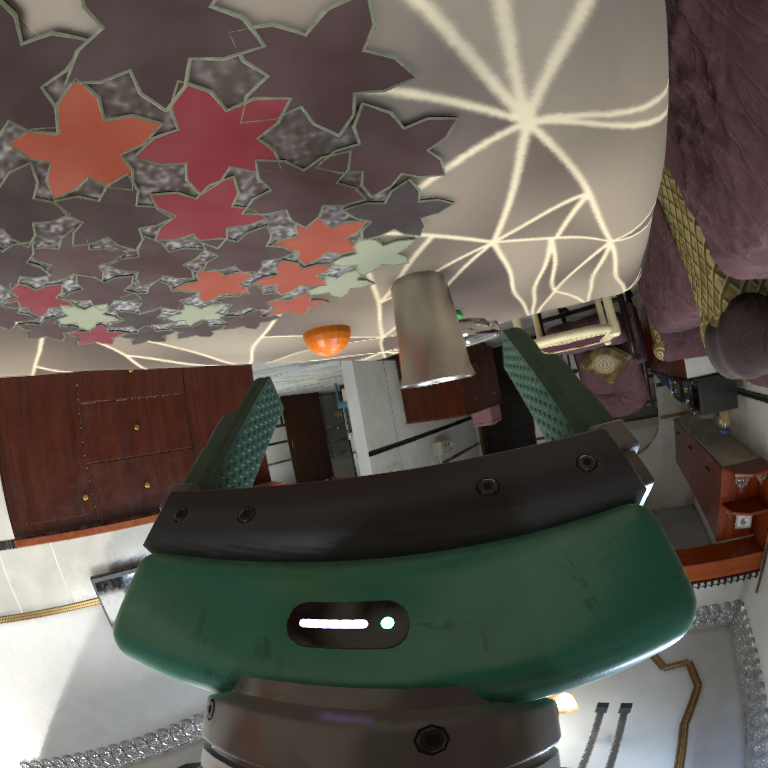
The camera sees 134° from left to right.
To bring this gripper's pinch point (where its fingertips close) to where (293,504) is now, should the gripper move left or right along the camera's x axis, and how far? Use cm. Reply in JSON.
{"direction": "left", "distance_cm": 2.0}

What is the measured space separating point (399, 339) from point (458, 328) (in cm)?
5.5

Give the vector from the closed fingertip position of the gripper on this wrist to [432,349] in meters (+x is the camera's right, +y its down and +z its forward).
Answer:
(0.040, -0.023, 0.125)

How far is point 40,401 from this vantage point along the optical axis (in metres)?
0.850

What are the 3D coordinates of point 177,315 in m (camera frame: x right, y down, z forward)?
(-0.188, -0.063, 0.255)

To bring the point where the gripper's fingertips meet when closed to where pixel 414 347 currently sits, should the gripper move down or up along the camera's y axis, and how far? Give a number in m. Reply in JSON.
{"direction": "up", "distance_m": 0.025}

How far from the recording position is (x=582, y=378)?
7.527ft

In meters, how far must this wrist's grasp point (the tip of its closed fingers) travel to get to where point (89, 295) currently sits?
0.220

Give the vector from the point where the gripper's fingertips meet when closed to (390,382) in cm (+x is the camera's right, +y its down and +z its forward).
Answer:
(6.8, -1.0, 332.1)

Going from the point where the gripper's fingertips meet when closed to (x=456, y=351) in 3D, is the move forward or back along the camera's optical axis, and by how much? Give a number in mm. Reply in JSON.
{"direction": "forward", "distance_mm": 128}

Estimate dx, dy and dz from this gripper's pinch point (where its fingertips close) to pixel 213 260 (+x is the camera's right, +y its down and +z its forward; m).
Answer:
(-0.112, -0.074, 0.032)

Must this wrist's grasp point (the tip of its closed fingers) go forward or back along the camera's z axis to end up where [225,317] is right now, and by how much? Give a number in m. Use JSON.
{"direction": "forward", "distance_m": 0.139}

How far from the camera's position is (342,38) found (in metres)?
0.061

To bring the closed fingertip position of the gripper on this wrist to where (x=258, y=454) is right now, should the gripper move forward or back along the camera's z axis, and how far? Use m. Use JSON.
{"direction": "back", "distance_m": 0.024}

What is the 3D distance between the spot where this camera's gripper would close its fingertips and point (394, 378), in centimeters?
339.0

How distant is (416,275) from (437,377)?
95 mm

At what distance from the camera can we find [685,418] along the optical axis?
103.56 inches

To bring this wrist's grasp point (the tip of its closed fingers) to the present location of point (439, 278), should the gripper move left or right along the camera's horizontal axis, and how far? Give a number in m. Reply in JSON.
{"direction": "right", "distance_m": 0.050}

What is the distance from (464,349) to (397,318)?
0.068m

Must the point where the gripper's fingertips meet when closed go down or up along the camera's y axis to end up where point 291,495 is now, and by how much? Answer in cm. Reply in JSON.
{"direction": "down", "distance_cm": 3.0}
